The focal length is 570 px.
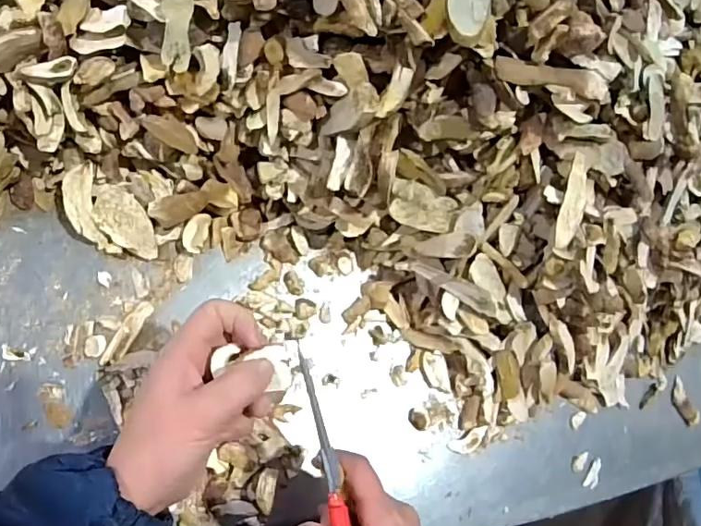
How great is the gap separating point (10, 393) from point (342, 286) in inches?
10.90

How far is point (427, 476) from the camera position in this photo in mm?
459

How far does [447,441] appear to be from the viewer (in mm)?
469

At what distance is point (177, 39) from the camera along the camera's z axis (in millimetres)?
335

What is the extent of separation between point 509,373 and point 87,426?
1.124 feet

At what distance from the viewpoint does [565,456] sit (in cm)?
50.5

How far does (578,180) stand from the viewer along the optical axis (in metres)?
0.40

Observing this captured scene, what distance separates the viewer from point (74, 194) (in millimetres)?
390

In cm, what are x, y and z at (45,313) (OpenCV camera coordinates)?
(-23.0, 3.4, 38.8)

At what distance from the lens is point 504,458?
484 mm

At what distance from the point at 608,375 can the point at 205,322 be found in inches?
15.61

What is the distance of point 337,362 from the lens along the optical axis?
0.45 meters

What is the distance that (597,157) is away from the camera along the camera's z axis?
402mm

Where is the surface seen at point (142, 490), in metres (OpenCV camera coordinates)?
(-0.105, 0.117, 0.262)

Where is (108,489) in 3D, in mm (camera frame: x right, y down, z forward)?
(-121, 115, 255)
